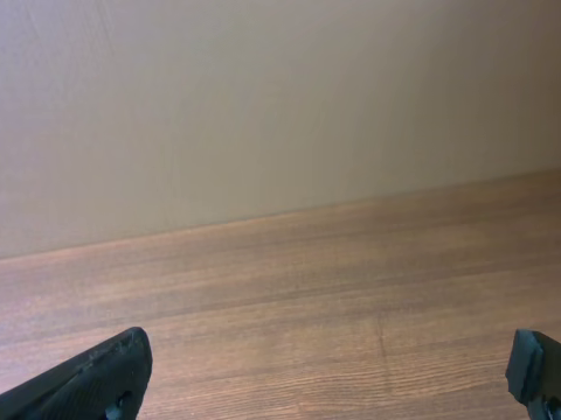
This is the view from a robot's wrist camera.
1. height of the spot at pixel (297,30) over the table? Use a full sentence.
Measured up from the table, the spot at pixel (297,30) is at 27 centimeters.
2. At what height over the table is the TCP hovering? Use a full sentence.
To bring its tips level with the table, the hand must descend 19 centimeters.
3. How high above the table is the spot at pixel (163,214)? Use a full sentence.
The spot at pixel (163,214) is 3 centimeters above the table.
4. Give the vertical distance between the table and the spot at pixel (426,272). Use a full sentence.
The spot at pixel (426,272) is 0 centimeters above the table.
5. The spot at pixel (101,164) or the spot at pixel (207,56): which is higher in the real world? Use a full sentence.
Of the spot at pixel (101,164) and the spot at pixel (207,56), the spot at pixel (207,56) is higher.
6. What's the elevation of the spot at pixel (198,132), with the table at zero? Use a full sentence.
Relative to the table, the height of the spot at pixel (198,132) is 15 centimeters.
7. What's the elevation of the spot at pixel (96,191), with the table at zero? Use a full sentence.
Relative to the table, the height of the spot at pixel (96,191) is 9 centimeters.
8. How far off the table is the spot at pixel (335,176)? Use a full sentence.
Relative to the table, the height of the spot at pixel (335,176) is 5 centimeters.
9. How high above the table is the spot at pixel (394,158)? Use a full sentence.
The spot at pixel (394,158) is 6 centimeters above the table.
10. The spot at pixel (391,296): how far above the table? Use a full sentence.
The spot at pixel (391,296) is 0 centimeters above the table.
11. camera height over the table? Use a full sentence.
The camera is 26 centimeters above the table.
